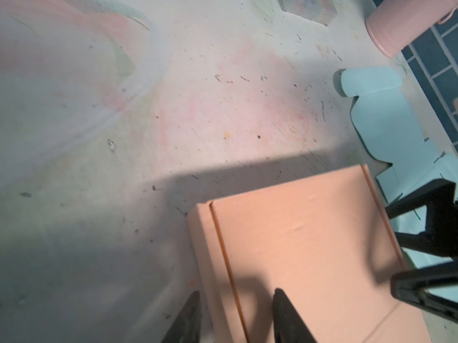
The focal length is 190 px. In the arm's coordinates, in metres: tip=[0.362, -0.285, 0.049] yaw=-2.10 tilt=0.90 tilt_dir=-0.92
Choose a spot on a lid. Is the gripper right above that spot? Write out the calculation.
Lid: pixel (295, 237)
Where the gripper would land: (233, 299)
Offset right in the picture ≈ 0.040 m
Offset up in the picture ≈ 0.028 m
Picture right, in the arm's axes = (cos(yaw), sin(yaw)) = (cos(-2.10), sin(-2.10)) = (-0.505, -0.863)
Picture up, in the arm's axes = (-sin(yaw), cos(yaw)) = (0.863, -0.505)
Move = offset right · picture right + offset up · picture up = 0.040 · (-0.505, -0.863) + 0.028 · (0.863, -0.505) = (0.004, -0.049) m
Goal = tip + move = (0.362, -0.285) + (0.004, -0.049) = (0.366, -0.334) m
Distance to move = √(0.004² + (-0.049)²) = 0.049 m
Lined up (within 0.02 m)? 0.049 ≥ 0.02, so no
